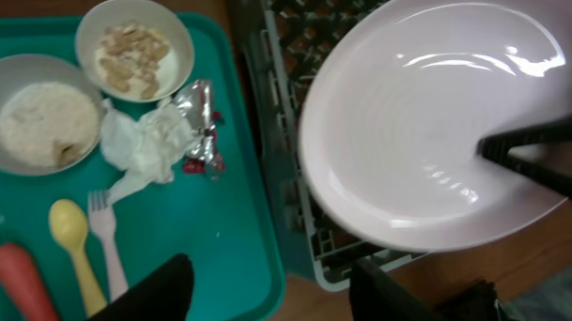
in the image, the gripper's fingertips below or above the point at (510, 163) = below
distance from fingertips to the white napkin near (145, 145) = 0.294 m
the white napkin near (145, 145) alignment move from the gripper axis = 0.145 m left, 0.063 m down
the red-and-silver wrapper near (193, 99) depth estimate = 0.365 m
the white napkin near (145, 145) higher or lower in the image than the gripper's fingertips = higher
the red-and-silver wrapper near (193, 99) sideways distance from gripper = 0.095 m left
